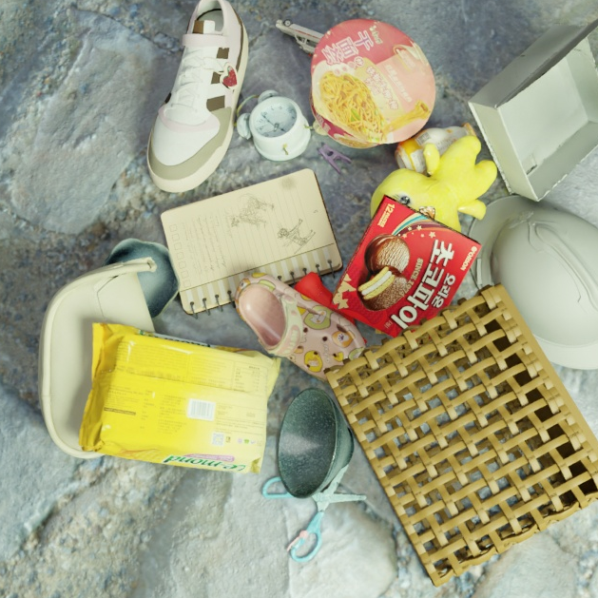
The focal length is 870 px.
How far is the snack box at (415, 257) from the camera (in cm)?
109.6
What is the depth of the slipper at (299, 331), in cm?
111.3
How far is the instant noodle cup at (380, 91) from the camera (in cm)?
119.4
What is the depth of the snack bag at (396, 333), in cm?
114.7
